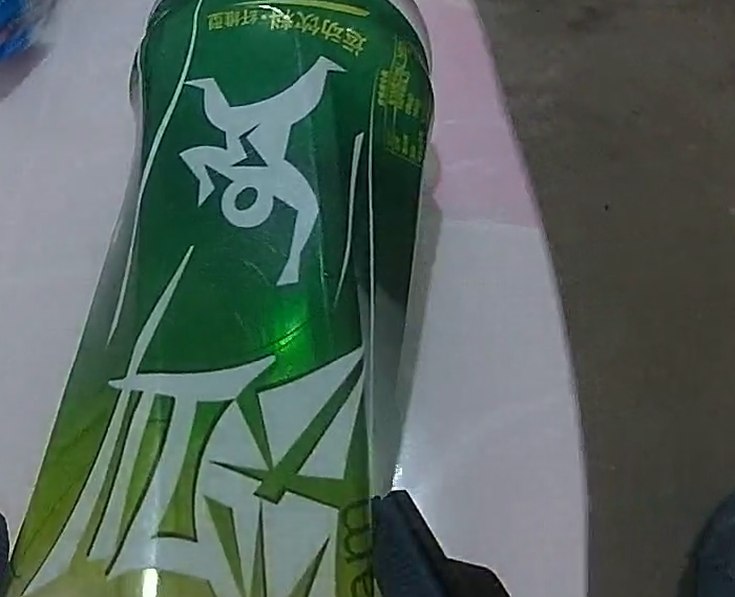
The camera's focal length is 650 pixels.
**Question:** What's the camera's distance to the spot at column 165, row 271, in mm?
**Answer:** Somewhere near 98 mm.

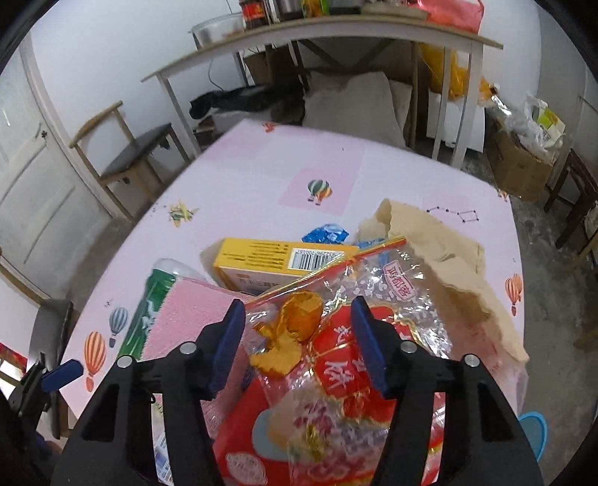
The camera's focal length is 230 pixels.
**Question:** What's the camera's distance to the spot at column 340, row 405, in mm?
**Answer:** Somewhere near 100 mm.

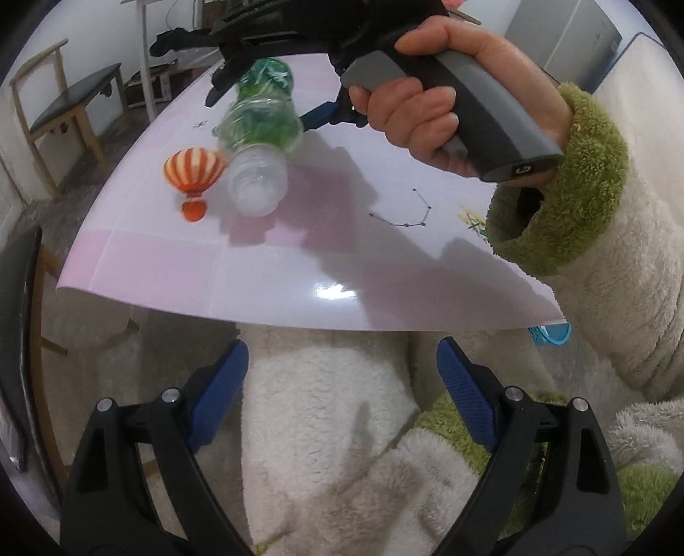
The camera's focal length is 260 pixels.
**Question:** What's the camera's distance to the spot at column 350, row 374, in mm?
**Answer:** Somewhere near 181 mm.

